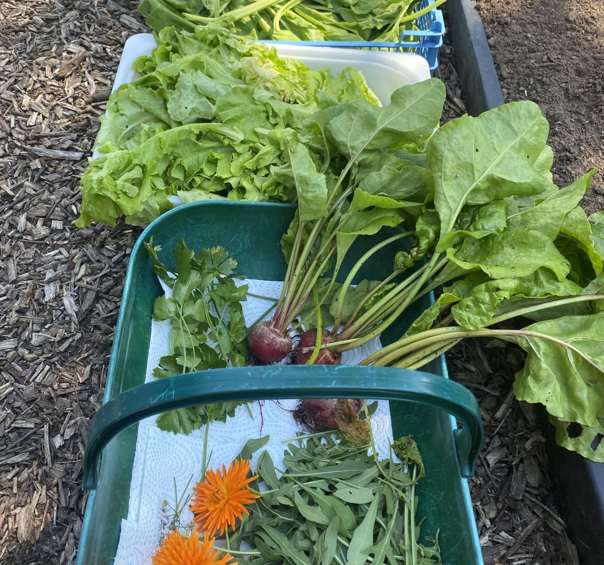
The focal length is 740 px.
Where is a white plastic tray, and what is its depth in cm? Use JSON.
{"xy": [314, 57], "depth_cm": 96.0}
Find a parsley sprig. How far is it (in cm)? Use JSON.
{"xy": [199, 325], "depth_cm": 78.9}
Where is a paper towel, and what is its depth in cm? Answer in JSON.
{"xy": [223, 441], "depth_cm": 76.4}
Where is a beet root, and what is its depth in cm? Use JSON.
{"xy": [320, 413], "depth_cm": 76.3}
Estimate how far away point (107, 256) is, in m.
0.927
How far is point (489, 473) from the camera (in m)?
0.813
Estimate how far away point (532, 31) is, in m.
1.103
